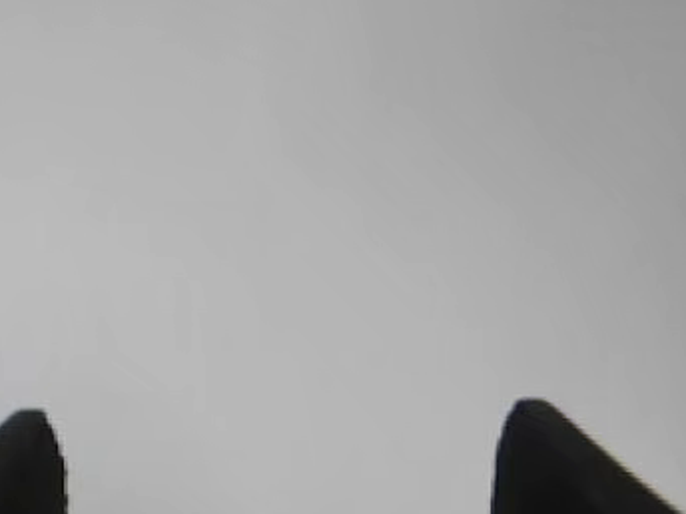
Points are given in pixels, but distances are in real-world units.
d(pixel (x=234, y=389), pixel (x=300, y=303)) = 3.6 cm
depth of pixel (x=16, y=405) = 30.6 cm
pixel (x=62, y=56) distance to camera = 27.9 cm
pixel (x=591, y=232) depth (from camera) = 30.2 cm
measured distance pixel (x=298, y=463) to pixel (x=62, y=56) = 14.6 cm
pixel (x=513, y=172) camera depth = 29.6 cm
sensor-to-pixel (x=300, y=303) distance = 30.3 cm
